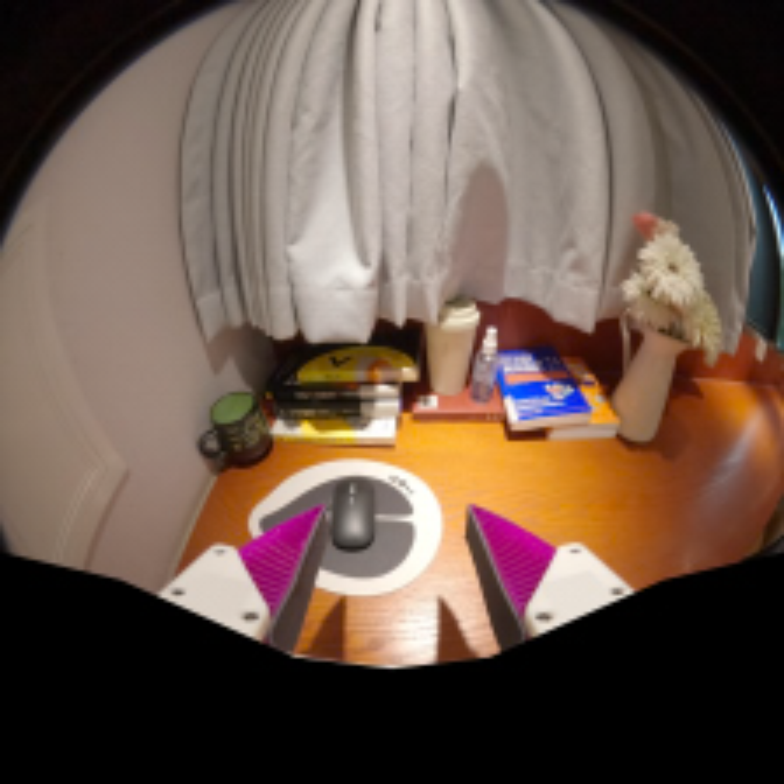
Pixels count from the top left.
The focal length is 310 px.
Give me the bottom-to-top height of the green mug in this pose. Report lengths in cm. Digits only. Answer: 9.9
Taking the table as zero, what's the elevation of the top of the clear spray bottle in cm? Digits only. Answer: 15.0
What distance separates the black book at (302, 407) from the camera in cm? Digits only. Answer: 50.3
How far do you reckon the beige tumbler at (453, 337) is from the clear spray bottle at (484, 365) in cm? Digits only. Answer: 6.9
